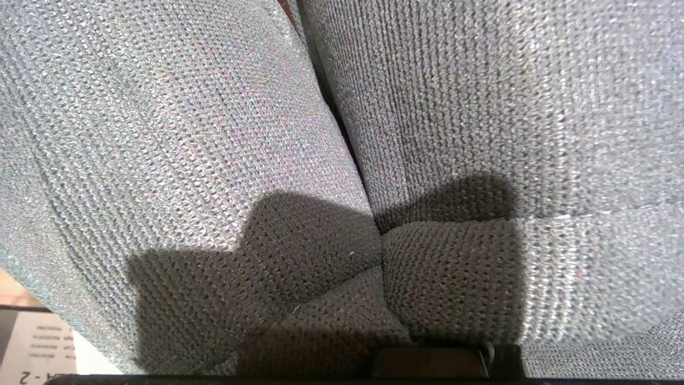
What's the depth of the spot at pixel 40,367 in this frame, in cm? 38.9
